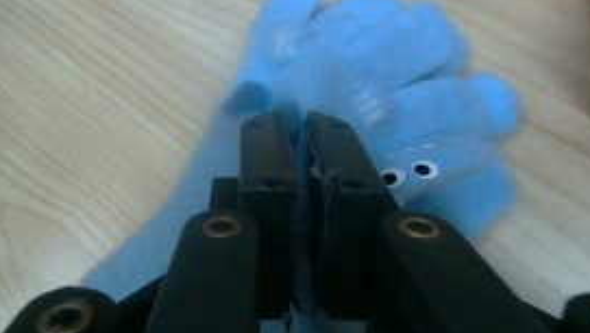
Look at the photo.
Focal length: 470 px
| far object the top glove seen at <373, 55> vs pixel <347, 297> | the top glove seen at <373, 55> |
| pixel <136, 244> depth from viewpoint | 13.4 cm |
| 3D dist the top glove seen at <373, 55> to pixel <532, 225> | 6.7 cm |
